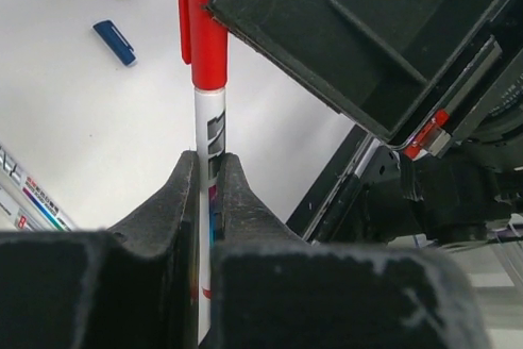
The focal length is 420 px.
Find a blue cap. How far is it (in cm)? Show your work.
Location: (106, 29)
Edges: (100, 22), (133, 62)
Size in the image = √((133 − 100)² + (62 − 22)²) = 52 px
Actual size ≈ 4.1 cm
Distance = focal length × actual size ÷ size in the image = 420 × 4.1 ÷ 52 = 33.1 cm
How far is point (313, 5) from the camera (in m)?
0.122
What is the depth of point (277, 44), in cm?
12.2
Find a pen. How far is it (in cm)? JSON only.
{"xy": [18, 176], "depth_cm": 26.5}
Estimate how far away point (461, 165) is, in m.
0.378
